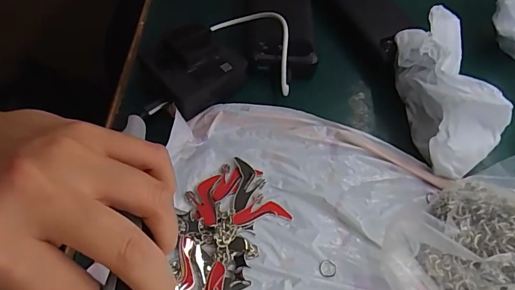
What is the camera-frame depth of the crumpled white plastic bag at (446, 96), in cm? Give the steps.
Edges: (403, 30), (485, 158)
True size across the line of sight ~ 13.5 cm
Size in the image = sqrt((485 - 403)**2 + (158 - 30)**2) = 152 px
Focal length ~ 390 px
Distance from the camera = focal length * true size / size in the image = 390 * 13.5 / 152 = 34.6 cm
